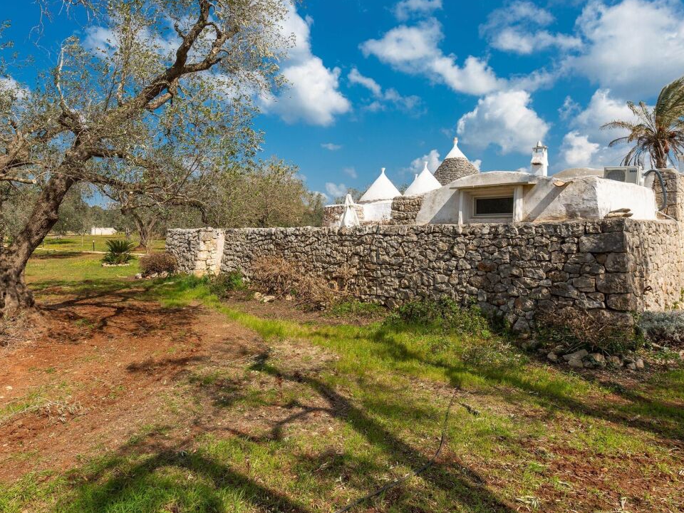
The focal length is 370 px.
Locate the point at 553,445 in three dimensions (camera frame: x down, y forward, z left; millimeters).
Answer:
(1877, 3903, -2108)

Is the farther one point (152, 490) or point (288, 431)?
point (288, 431)

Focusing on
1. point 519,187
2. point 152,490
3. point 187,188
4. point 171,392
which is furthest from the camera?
point 519,187

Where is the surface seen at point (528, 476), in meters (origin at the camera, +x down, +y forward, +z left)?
(1.89, 3.38, -1.60)

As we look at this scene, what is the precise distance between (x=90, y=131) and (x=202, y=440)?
17.5ft

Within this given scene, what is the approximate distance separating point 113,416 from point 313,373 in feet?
8.64

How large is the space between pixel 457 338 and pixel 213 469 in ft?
17.2

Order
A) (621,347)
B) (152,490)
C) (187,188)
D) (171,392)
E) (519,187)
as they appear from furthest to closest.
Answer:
(519,187) → (187,188) → (621,347) → (171,392) → (152,490)

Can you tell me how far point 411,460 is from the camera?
356cm

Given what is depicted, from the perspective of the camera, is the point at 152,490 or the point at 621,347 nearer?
the point at 152,490

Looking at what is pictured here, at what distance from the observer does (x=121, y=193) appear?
6894 mm

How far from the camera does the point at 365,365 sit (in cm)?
615

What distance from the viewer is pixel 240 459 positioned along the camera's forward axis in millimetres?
3470

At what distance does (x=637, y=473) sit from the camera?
3.48 metres

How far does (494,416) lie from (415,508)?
198cm

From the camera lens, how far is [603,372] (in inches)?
231

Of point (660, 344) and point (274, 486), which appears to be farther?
point (660, 344)

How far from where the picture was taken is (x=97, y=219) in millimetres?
53777

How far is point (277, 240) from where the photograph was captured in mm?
12160

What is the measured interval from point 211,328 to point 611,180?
9.62m

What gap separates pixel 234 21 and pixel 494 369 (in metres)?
9.07

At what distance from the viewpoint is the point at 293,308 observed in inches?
399

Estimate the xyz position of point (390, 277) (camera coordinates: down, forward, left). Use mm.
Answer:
(502, 9386, -1180)
